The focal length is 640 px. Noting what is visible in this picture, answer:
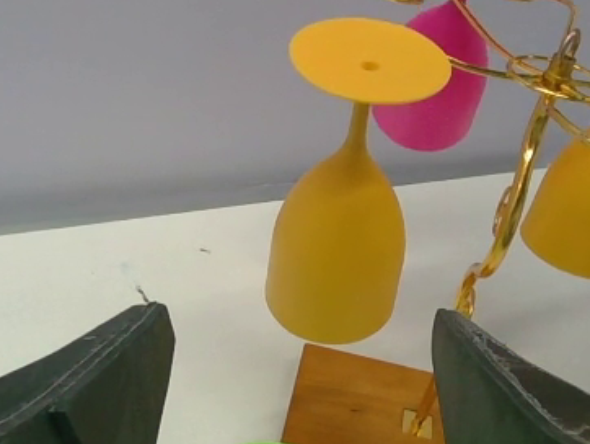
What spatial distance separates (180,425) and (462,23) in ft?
1.190

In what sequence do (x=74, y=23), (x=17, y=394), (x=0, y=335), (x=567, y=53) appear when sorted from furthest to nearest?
1. (x=74, y=23)
2. (x=0, y=335)
3. (x=567, y=53)
4. (x=17, y=394)

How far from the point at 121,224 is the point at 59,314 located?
14.6 centimetres

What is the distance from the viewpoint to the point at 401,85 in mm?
283

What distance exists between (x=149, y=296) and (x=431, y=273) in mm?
308

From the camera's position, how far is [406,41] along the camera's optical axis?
313mm

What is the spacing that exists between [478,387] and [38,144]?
25.07 inches

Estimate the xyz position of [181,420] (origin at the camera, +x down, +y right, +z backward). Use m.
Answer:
(0.158, -0.090, -0.506)

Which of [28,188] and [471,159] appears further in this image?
[471,159]

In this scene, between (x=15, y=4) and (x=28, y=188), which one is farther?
(x=28, y=188)

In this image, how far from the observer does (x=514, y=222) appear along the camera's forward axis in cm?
36.8

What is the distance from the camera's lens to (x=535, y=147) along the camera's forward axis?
1.195 ft

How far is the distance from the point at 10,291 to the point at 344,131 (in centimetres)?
43.0

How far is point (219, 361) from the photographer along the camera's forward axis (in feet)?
1.843

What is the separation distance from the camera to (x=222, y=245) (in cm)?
69.6

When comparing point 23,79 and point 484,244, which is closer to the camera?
point 23,79

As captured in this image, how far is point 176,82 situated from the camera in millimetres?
679

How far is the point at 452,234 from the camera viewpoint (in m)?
0.784

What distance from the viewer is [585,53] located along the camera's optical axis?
886 millimetres

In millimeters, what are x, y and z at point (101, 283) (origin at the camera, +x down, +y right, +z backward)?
(59, -186, -620)

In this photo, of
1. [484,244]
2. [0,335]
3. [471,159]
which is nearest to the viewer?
[0,335]

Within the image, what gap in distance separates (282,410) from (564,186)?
0.284 m

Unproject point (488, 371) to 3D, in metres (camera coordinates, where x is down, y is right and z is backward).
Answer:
(0.023, 0.030, -0.098)
